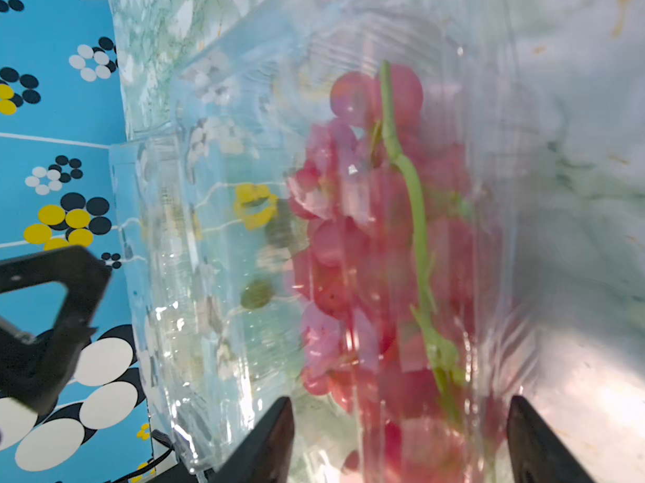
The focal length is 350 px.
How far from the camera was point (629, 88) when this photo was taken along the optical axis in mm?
78

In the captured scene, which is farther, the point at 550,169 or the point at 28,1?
the point at 28,1

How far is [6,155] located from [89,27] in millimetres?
201

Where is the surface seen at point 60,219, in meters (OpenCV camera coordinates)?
(-0.382, -0.035, 0.612)

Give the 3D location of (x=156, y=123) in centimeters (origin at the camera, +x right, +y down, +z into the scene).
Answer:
(-17.8, -12.5, 42.5)

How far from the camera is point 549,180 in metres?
0.10

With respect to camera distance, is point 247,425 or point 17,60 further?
point 17,60

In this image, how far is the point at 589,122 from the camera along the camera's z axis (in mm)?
87

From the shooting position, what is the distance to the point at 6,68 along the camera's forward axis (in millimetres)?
538

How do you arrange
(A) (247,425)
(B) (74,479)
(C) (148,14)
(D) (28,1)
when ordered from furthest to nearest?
(B) (74,479) > (D) (28,1) > (C) (148,14) > (A) (247,425)

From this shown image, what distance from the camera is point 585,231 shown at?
93mm

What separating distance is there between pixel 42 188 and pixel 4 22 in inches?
7.97

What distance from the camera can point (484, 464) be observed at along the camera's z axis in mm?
105

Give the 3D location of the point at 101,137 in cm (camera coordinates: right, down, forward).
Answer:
(-33.3, -15.5, 61.1)

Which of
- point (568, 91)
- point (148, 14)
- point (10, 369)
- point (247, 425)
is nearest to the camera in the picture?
point (568, 91)

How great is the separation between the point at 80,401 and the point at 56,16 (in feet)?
1.79

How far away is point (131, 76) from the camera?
0.48m

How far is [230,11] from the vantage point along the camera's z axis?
0.25 meters

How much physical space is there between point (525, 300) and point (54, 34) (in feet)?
2.24

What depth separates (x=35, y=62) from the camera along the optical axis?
0.55 meters

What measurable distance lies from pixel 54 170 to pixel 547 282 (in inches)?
26.65

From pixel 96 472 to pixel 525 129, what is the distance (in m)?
0.86

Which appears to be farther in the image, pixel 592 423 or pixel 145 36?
pixel 145 36
